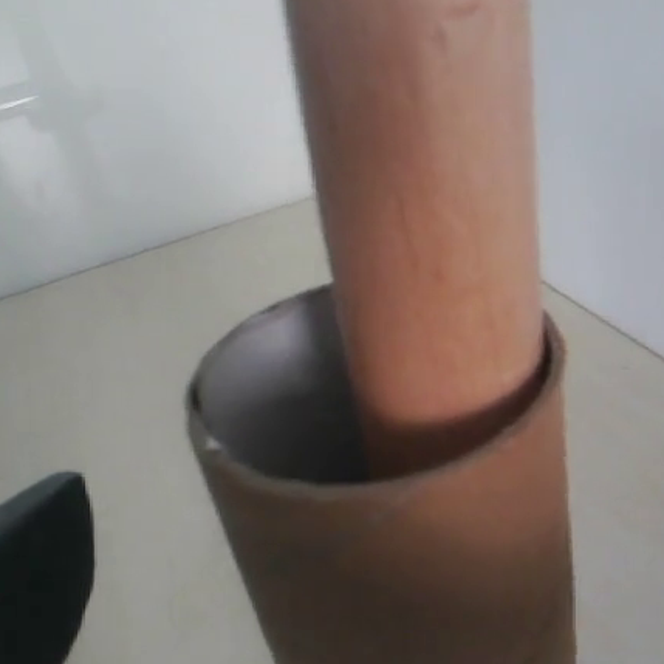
(1) Distance between end-effector fingertips and the cardboard tube @ (410, 596)?
Solution: about 34 mm
